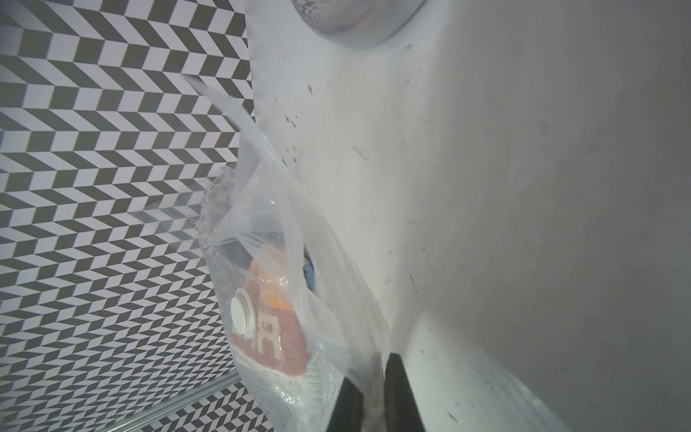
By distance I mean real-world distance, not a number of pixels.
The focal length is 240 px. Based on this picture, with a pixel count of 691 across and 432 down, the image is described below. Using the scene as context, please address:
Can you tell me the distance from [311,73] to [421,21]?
10.1 cm

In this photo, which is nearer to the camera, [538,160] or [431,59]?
[538,160]

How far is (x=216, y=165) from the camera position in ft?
1.353

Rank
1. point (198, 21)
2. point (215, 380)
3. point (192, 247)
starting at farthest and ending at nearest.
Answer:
point (215, 380)
point (192, 247)
point (198, 21)

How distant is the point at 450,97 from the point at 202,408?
39.59 inches

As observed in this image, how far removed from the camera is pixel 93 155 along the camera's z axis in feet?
1.071

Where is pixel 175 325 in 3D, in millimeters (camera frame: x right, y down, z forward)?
(-411, 239, 577)

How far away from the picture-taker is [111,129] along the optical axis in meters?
0.321

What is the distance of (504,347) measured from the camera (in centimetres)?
8.0

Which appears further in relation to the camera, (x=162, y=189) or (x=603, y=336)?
(x=162, y=189)

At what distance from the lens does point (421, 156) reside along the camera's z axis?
98 millimetres

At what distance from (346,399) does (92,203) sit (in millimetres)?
473

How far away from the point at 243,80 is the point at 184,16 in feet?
0.283

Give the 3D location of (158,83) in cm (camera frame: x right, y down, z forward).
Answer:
(-24.8, -16.5, 31.8)

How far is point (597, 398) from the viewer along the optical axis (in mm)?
60

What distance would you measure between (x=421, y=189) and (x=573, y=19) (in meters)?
0.059

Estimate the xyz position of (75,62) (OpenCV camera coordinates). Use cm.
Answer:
(-30.6, -16.4, 27.3)

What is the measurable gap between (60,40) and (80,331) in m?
0.472

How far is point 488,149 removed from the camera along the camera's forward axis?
0.074m

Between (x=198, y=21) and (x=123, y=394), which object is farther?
(x=123, y=394)

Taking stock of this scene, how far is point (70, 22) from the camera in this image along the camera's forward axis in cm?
25.5

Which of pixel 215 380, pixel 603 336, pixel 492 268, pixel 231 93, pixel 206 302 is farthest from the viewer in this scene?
pixel 215 380

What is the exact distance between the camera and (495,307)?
0.264 feet
